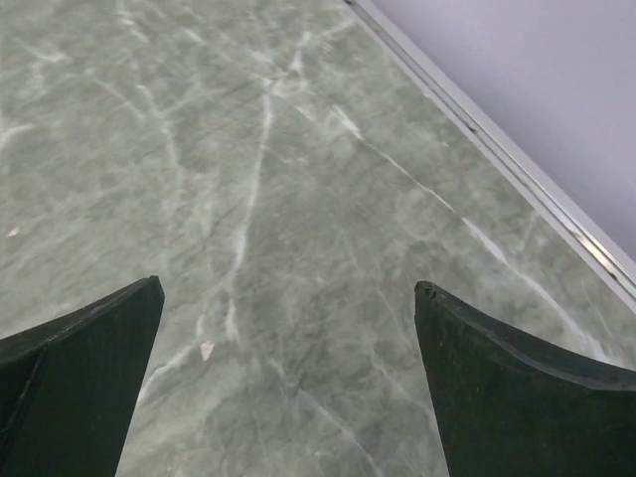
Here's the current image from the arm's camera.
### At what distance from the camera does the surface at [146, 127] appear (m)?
I'd say 0.273 meters.

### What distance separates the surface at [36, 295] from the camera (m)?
Roughly 0.221 meters from the viewpoint.

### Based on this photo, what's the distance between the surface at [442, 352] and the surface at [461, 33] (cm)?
Close to 26.4 centimeters.

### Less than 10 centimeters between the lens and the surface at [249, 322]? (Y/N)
N

